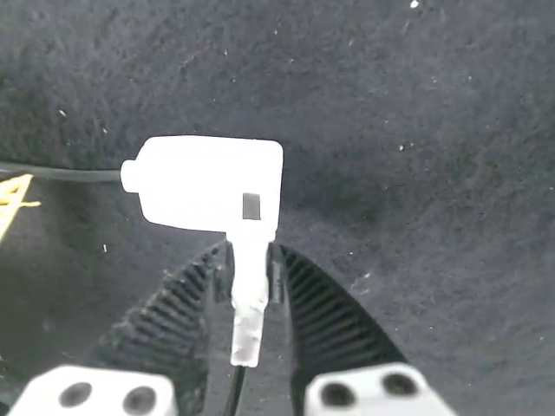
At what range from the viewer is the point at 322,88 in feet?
0.39

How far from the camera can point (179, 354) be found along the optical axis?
86 millimetres

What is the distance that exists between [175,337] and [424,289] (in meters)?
0.12

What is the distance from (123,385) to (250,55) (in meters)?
0.09

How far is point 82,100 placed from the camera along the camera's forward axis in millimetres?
129

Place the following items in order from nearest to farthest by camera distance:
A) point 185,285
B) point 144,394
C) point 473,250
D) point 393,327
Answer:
point 144,394
point 185,285
point 473,250
point 393,327

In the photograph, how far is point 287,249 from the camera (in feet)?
0.42

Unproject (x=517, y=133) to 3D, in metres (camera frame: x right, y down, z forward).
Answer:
(0.077, -0.022, 0.124)

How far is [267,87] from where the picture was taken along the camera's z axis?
12.1 centimetres

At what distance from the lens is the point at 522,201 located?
0.14 metres

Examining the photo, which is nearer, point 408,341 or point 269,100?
point 269,100

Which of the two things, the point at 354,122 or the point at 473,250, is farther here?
the point at 473,250

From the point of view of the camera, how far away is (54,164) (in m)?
0.14

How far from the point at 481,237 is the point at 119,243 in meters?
0.14

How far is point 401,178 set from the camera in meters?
0.14

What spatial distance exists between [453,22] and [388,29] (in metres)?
0.02

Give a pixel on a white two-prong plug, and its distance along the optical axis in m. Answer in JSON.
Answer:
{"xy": [249, 299], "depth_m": 0.128}

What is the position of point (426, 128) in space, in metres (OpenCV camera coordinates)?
(0.049, -0.023, 0.125)
